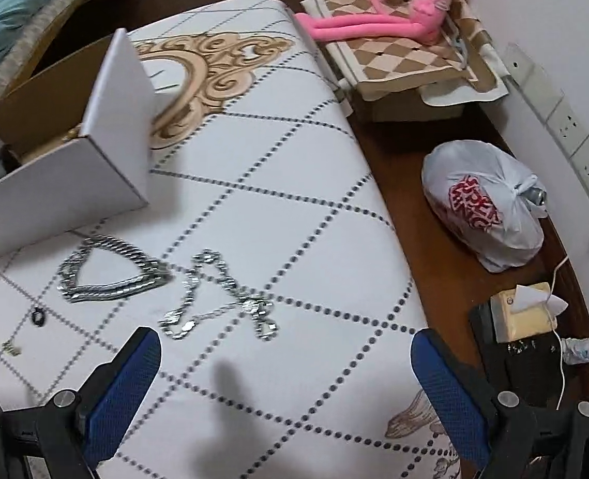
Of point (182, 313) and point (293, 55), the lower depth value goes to point (182, 313).
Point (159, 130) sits 21.6 cm from the camera.
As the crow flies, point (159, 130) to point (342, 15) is 63.1 cm.
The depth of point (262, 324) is 15.3 cm.
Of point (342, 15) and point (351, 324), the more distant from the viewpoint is point (342, 15).
